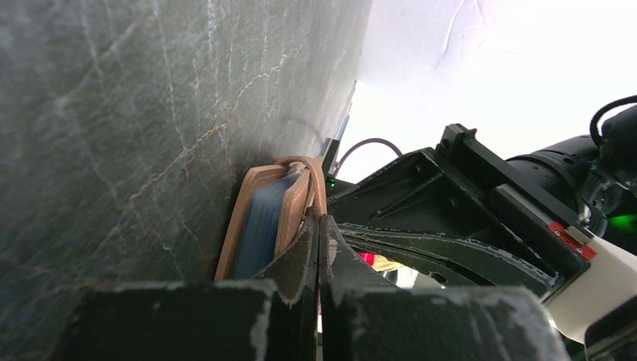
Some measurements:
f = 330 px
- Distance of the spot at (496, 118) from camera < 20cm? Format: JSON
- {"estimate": false}
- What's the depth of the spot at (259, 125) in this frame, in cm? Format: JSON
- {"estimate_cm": 11.9}
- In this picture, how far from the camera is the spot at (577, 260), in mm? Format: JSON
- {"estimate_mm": 136}
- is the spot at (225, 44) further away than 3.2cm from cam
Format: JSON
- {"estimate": true}
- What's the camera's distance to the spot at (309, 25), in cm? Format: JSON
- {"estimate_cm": 15.4}
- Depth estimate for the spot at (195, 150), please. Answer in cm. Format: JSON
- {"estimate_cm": 7.7}
